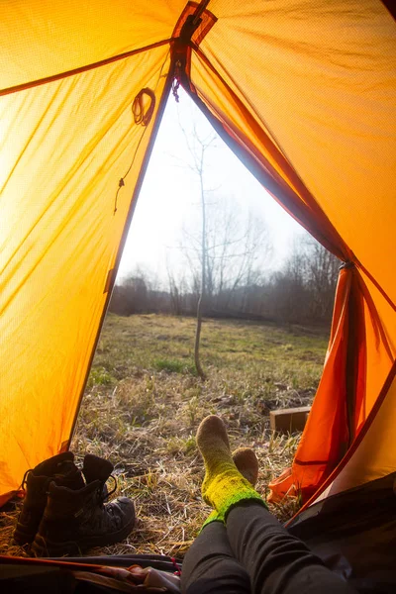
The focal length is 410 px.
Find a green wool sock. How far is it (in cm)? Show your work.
Pixel: (221, 470)
Edge pixels: (207, 417), (226, 517)
Size in pixels = sqrt((226 - 207)^2 + (517 - 417)^2) = 102 px
Real size ≈ 26.7 cm
Distance = focal length * real size / size in pixels = 410 * 26.7 / 102 = 107.3 cm
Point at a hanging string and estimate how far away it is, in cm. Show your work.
Pixel: (143, 122)
Edge pixels: (113, 215), (168, 52)
Size in pixels = sqrt((168 - 113)^2 + (215 - 52)^2) = 172 px
Real size ≈ 44.2 cm
Distance = focal length * real size / size in pixels = 410 * 44.2 / 172 = 105.4 cm
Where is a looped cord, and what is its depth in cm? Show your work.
Pixel: (176, 81)
Edge pixels: (176, 102), (178, 59)
Size in pixels = sqrt((178 - 176)^2 + (102 - 59)^2) = 43 px
Real size ≈ 11.5 cm
Distance = focal length * real size / size in pixels = 410 * 11.5 / 43 = 109.7 cm
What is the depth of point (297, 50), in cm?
94.3
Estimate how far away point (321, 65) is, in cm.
94.9
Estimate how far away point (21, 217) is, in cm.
99.3
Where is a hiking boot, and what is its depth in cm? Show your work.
Pixel: (83, 515)
Edge pixels: (35, 554), (116, 487)
Size in pixels = sqrt((116 - 35)^2 + (554 - 487)^2) = 105 px
Real size ≈ 25.0 cm
Distance = focal length * real size / size in pixels = 410 * 25.0 / 105 = 97.6 cm
